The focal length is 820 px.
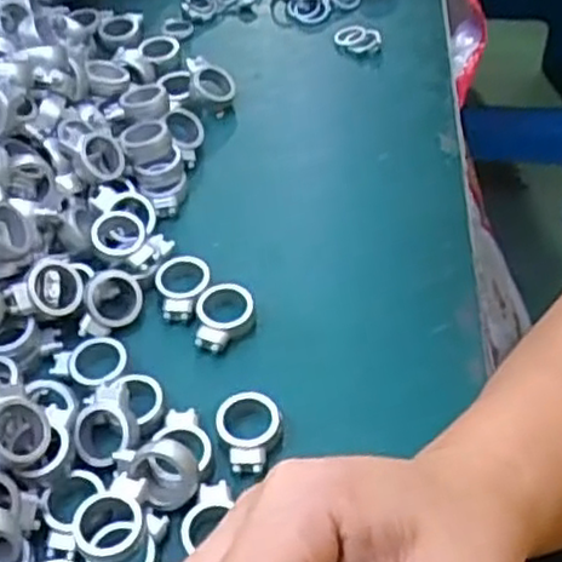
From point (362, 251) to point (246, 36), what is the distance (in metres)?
0.187

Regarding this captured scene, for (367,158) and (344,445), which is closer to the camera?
(344,445)

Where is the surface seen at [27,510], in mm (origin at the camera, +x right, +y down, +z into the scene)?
(-94, 85, 297)

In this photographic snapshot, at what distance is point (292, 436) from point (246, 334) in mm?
55

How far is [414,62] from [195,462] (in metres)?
0.284

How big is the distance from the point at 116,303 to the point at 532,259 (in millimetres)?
1036

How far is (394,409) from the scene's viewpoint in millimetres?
342

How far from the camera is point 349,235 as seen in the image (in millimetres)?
408

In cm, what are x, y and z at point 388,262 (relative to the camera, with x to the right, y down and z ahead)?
(5.0, -0.9, 39.6)

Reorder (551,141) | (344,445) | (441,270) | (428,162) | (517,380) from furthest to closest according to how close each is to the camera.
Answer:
(551,141), (428,162), (441,270), (344,445), (517,380)

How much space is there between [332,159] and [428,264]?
86mm

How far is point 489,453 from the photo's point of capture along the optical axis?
9.89 inches

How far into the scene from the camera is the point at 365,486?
0.702 ft

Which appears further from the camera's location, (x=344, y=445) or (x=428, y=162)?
(x=428, y=162)

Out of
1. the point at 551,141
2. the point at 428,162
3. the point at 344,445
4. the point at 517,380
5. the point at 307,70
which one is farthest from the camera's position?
the point at 551,141

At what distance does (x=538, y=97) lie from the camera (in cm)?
157.1

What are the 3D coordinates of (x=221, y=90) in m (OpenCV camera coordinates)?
(-0.034, -0.107, 0.465)

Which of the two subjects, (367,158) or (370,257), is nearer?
(370,257)

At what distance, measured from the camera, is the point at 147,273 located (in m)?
0.383

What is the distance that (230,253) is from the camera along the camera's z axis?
39.8cm

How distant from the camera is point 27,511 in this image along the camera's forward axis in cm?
29.7

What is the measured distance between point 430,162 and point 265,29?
0.501 feet

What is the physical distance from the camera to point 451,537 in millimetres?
210
